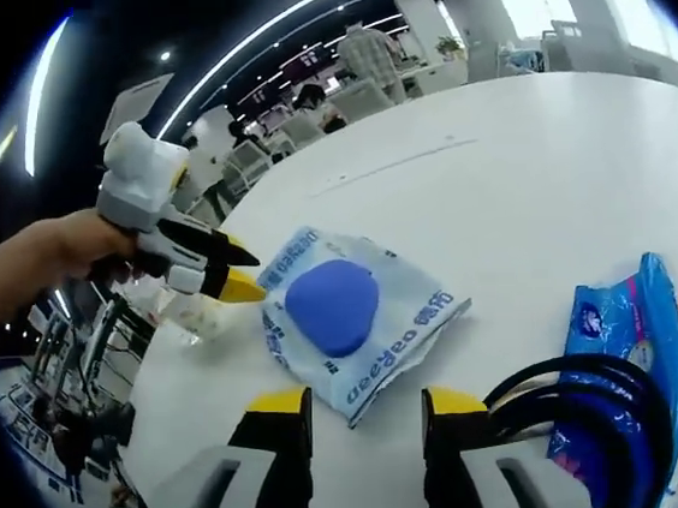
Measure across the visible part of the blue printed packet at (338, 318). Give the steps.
Real size ≈ 12.1 cm
Edges: (291, 371), (396, 255)
Apparent size = sqrt((396 - 291)^2 + (371 - 255)^2) = 156 px
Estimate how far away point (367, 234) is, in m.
0.270
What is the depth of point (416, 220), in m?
0.247
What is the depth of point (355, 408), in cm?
13.1
